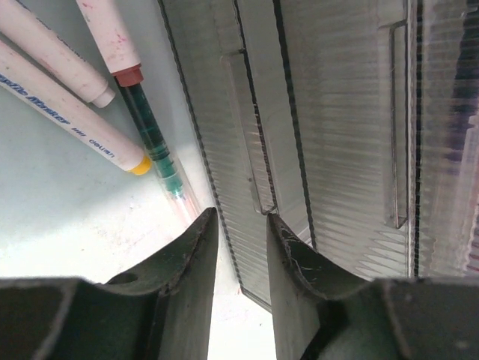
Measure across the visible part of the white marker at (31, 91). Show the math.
True size ≈ 1.2 cm
Opposite edges: (25, 101), (44, 73)
Apparent size = √((44 − 25)² + (101 − 73)²) = 34 px
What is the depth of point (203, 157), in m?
0.176
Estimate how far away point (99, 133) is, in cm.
13.0
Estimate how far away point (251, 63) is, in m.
0.129
